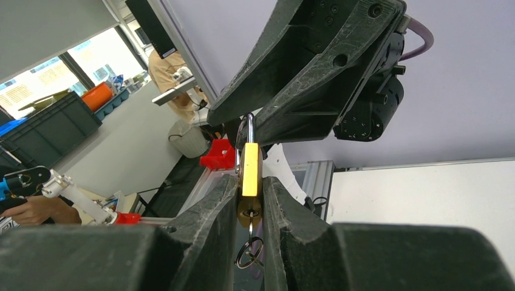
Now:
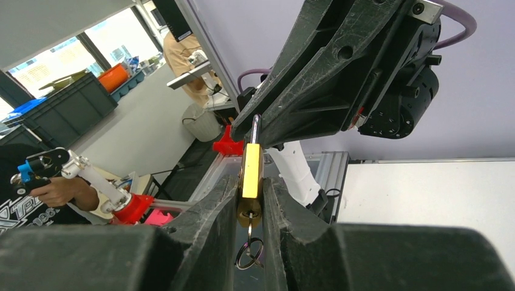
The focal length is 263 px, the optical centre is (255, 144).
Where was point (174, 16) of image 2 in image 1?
[158, 34]
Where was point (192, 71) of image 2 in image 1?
[177, 87]
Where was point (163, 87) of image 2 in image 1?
[148, 104]
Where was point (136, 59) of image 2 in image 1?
[120, 77]
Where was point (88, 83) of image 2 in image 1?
[71, 103]
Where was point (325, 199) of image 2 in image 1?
[312, 207]
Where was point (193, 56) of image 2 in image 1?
[178, 73]
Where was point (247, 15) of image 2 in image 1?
[229, 32]
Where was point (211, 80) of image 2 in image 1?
[196, 96]
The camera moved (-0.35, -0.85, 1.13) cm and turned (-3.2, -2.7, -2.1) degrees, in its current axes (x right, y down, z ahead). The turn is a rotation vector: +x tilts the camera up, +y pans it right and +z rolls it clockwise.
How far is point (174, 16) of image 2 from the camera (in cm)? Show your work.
In image 1: (158, 34)
Lens distortion: small
Corrected for the turn = (158, 34) rotated by (3.2, 2.7, 2.1) degrees = (174, 15)
Shift in y = 15 - 16 = -1 px, too small to triangulate
Depth ≈ 82.8 cm
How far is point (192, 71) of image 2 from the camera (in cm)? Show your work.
In image 1: (177, 87)
Lens distortion: small
Corrected for the turn = (177, 87) rotated by (3.2, 2.7, 2.1) degrees = (192, 70)
Shift in y = 70 - 71 = -1 px, too small to triangulate
Depth ≈ 101.9 cm
